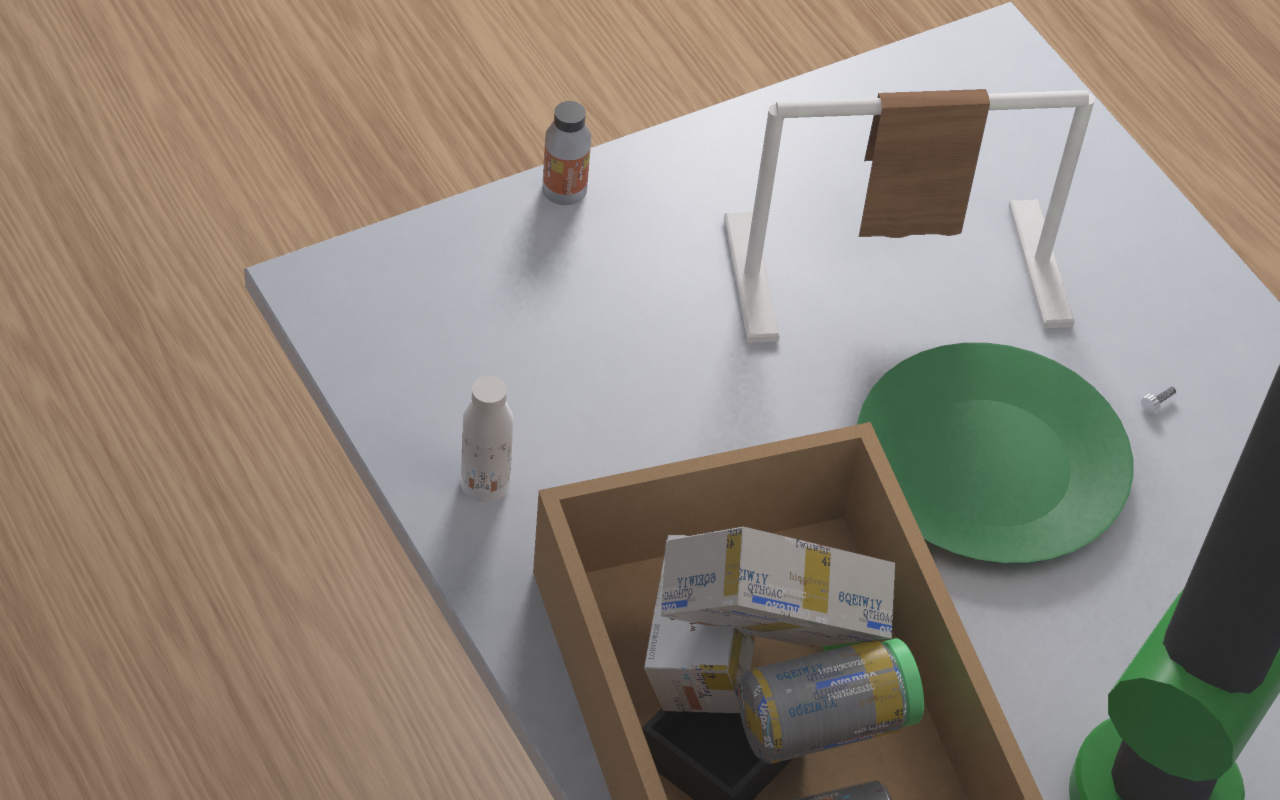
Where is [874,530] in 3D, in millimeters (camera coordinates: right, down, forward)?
(204, 114, 2348)

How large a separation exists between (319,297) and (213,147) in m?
1.119

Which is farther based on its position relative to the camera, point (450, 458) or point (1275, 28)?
point (1275, 28)

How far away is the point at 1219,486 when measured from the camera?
8.143 ft

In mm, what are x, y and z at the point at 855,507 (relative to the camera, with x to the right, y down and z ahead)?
(191, 95, 2386)

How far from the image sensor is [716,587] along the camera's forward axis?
2.108 metres

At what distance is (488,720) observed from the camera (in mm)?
3074

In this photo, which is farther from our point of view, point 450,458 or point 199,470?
point 199,470

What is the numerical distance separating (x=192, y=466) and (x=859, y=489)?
116.6 centimetres

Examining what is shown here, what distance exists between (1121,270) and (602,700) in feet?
2.536

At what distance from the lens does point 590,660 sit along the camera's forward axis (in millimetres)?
2203

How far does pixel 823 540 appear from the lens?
2.407 m

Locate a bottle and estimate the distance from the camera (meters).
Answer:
[487, 441], 2.343 meters

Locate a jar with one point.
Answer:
(830,699)

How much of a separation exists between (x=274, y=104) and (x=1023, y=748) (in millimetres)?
1750

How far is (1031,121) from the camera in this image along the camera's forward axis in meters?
2.766

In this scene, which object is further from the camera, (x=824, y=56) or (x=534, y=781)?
(x=824, y=56)

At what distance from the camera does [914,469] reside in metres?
2.464

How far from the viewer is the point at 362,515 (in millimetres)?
3243
